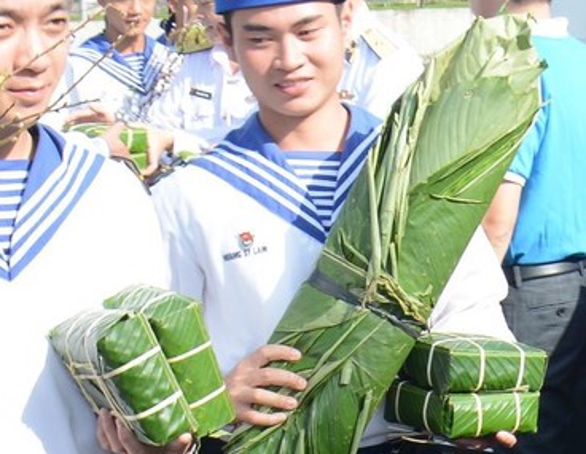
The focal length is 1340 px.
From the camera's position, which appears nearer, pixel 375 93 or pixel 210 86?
pixel 375 93

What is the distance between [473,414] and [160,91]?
4296 mm

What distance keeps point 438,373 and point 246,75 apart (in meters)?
0.71

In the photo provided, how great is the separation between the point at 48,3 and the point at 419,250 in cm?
76

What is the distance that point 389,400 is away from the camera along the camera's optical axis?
2425mm

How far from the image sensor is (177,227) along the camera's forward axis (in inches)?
99.8

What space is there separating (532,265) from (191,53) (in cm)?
300

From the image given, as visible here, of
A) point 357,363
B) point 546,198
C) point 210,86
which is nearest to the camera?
point 357,363

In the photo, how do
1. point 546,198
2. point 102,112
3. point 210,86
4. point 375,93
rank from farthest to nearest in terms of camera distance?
point 210,86 > point 375,93 > point 102,112 > point 546,198

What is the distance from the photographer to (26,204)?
80.9 inches

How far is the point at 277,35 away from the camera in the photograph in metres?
2.55

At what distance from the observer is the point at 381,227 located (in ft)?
7.54

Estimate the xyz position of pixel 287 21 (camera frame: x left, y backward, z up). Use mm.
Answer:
(11, -2554, 391)

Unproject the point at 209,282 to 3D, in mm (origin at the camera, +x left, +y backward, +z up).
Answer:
(157, -2518, -104)

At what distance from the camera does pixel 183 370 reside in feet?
6.37

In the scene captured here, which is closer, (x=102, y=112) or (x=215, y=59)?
(x=102, y=112)

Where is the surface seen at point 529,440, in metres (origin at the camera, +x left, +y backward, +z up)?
(-0.63, -3.60, -0.57)

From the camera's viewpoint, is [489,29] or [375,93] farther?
[375,93]

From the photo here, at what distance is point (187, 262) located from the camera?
2.53m

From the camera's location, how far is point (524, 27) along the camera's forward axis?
256 cm

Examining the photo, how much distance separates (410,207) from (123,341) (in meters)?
0.69

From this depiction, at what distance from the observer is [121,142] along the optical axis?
4.03m

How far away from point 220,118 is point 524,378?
3859mm
